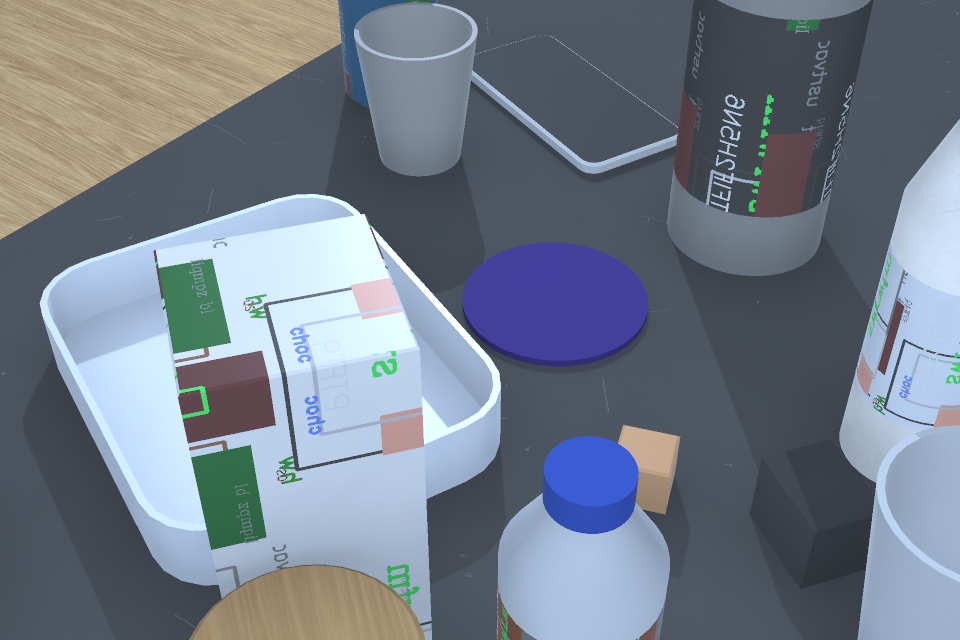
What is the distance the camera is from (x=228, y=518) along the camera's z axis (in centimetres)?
38.6

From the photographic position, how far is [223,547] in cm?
39.4

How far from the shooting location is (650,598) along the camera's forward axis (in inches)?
15.90

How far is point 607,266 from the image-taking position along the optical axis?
27.18 inches

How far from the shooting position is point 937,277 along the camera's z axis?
0.495 m

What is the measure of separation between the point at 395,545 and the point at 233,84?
77.42 inches

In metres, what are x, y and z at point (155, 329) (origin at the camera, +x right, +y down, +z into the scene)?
(-0.170, 0.005, 0.651)

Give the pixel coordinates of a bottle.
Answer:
(583, 553)

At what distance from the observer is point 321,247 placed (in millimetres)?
401

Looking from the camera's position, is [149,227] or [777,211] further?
[149,227]

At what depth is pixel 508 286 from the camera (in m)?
0.677

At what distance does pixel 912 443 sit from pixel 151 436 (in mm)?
343

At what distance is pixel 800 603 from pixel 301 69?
1.713ft

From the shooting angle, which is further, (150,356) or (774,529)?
(150,356)

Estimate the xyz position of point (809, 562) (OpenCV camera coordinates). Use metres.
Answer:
(0.137, 0.101, 0.516)

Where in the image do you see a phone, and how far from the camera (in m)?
(572, 104), 0.815 m

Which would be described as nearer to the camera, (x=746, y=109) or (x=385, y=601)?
(x=385, y=601)

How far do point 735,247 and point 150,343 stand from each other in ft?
1.040

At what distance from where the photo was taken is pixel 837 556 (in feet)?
1.708
